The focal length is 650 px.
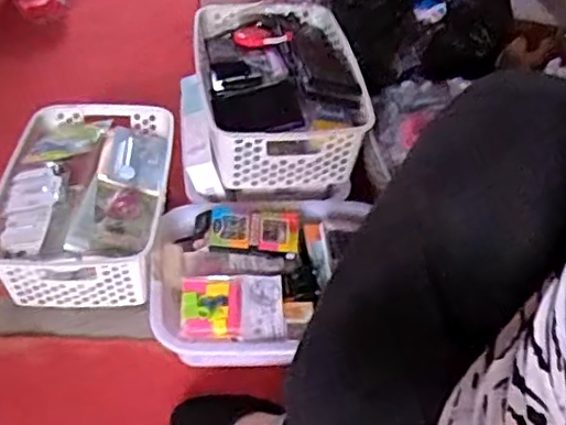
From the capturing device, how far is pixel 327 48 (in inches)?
34.59

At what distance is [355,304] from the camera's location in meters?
0.43

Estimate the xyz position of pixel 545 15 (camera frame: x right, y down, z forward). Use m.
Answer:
(0.499, -0.374, 1.266)

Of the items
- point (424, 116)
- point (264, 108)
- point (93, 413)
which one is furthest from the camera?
point (424, 116)

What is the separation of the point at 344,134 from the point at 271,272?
0.18 metres

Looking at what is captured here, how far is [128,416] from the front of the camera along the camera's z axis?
2.218ft

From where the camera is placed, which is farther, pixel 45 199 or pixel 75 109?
pixel 75 109

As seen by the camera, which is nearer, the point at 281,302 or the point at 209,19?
the point at 281,302

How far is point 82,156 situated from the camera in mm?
809

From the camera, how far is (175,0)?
1.26 meters

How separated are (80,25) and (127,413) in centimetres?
84.2

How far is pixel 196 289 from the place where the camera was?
692 millimetres

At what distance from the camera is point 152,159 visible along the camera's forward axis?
0.88 metres

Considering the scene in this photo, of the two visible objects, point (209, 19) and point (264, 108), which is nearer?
point (264, 108)

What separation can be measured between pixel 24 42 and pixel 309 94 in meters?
0.70

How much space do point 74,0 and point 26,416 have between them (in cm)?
86.2

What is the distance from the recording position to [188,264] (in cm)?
73.2

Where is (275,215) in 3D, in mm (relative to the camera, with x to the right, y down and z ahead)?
(-9, 3, 785)

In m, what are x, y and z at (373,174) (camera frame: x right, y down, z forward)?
(0.120, -0.051, 0.874)

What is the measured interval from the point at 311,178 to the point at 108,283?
26.7cm

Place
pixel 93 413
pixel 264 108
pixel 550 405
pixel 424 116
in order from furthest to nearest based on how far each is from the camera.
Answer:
pixel 424 116 > pixel 264 108 > pixel 93 413 > pixel 550 405

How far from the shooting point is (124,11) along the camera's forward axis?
1273 millimetres

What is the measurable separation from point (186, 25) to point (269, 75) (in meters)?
0.56
